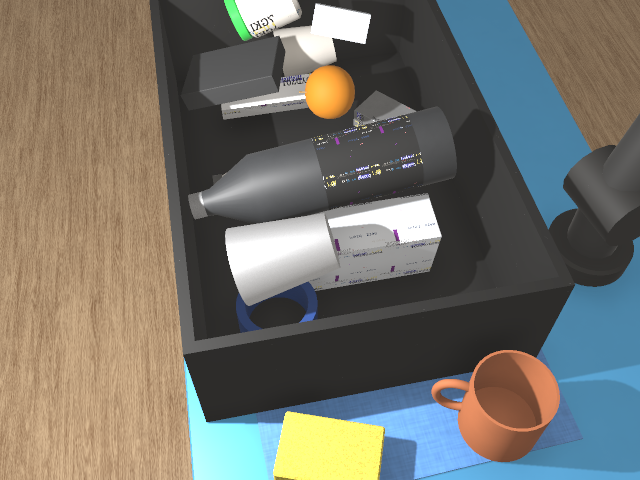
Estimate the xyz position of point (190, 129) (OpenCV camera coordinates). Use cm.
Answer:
(-19.9, -17.0, 108.9)

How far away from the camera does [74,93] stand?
6.713ft

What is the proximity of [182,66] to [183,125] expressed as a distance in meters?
0.108

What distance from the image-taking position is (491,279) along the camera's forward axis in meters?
0.925

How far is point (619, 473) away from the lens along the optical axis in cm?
78.1

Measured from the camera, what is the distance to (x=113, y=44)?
217.6 centimetres

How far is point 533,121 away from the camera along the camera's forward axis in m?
1.105

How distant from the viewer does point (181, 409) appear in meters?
1.476

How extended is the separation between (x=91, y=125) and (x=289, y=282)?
1.384m

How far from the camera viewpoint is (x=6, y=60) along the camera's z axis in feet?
6.998

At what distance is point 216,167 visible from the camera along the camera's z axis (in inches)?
41.06

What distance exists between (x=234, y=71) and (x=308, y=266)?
342 millimetres

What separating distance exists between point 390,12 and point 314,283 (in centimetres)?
49.3

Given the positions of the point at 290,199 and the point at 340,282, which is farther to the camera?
the point at 340,282

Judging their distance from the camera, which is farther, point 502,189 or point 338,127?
point 338,127

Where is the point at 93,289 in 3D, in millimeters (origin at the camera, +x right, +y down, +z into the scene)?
(-529, 116, 1651)

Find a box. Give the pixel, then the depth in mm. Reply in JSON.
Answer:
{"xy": [234, 73], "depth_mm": 964}

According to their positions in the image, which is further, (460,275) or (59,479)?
(59,479)
